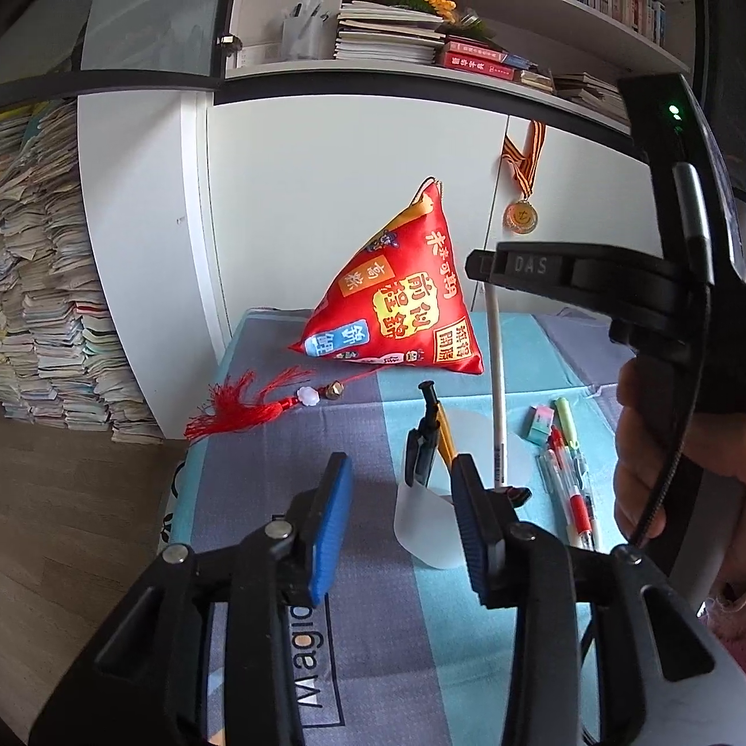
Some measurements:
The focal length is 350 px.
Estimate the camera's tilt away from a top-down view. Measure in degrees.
50
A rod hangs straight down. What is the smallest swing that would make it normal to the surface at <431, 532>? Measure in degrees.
90
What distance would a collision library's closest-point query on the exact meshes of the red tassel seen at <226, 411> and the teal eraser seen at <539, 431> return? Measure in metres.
0.219
